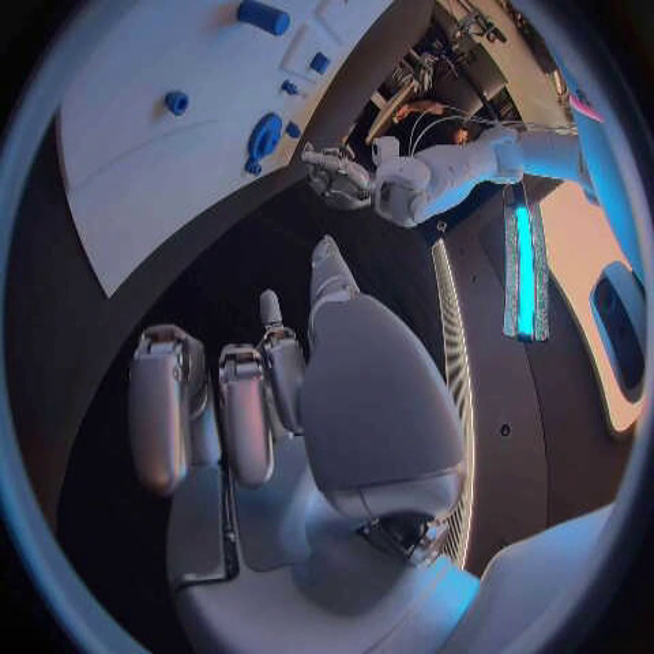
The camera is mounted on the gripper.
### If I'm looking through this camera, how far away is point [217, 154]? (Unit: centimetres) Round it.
About 16 cm.

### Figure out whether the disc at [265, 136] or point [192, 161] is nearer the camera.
Point [192, 161].

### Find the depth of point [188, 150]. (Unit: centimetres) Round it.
About 12 cm.

